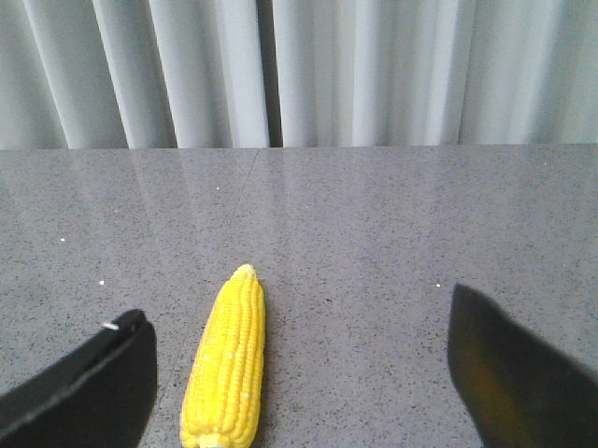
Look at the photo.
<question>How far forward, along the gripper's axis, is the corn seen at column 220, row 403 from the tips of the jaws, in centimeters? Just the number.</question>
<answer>13.2</answer>
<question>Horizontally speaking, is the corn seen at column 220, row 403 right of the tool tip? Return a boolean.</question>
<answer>false</answer>
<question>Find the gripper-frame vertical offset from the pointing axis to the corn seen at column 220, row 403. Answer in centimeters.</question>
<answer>14.4 down</answer>
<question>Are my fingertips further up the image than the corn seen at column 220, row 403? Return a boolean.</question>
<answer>true</answer>
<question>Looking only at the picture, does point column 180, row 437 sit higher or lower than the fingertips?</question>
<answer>lower</answer>
